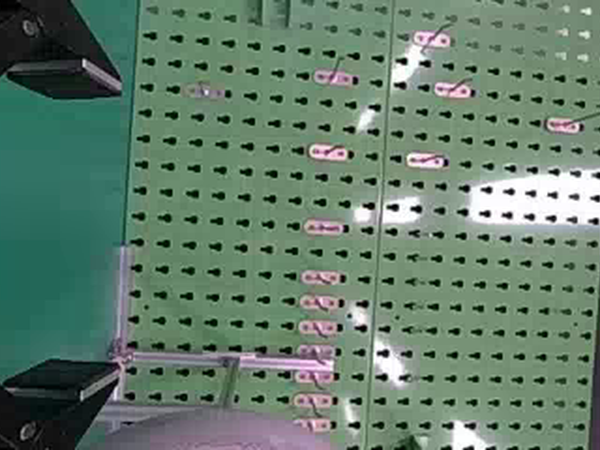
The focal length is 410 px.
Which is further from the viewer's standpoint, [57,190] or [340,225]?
[340,225]

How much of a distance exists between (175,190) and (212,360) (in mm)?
337

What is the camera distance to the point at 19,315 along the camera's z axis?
46.1 centimetres

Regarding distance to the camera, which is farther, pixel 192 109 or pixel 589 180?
pixel 589 180

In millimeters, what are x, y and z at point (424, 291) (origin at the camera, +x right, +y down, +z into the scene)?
(258, 137, 830)

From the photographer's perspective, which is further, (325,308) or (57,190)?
(325,308)

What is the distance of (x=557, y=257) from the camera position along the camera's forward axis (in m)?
0.853

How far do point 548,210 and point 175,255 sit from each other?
2.559 feet

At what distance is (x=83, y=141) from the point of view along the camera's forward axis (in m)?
0.591

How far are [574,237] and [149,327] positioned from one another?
2.967ft

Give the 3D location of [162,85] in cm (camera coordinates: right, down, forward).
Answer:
(-26.5, -26.9, 78.3)

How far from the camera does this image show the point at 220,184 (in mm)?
794

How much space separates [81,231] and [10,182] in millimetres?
177

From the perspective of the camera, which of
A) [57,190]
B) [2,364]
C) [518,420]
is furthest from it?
[518,420]

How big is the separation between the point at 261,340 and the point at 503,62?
762 mm

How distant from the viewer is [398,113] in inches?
32.59

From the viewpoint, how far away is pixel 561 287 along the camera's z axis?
855 mm

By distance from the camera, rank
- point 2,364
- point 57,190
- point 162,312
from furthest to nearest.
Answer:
1. point 162,312
2. point 57,190
3. point 2,364

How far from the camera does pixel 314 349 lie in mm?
811

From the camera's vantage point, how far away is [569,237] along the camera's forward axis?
33.67 inches

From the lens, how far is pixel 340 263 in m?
0.814

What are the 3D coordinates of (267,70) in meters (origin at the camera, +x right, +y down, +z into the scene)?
(-0.064, -0.305, 0.800)

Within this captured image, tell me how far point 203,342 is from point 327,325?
0.247m
